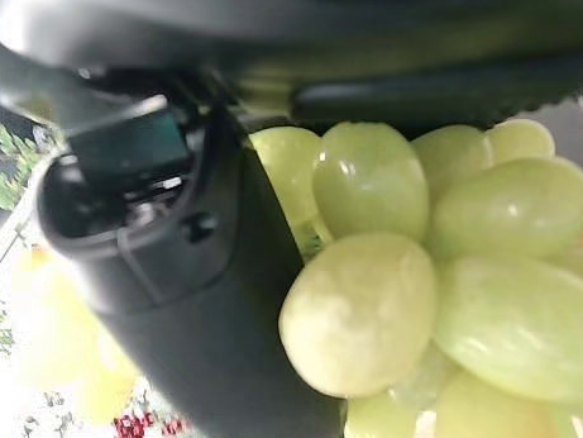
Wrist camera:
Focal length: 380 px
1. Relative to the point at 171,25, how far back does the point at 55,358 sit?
~1.4 in
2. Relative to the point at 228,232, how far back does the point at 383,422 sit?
~1.1 in
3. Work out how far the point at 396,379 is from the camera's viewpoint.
~2.7 in
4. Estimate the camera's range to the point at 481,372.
~2.7 in
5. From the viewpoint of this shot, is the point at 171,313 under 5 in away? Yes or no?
Yes
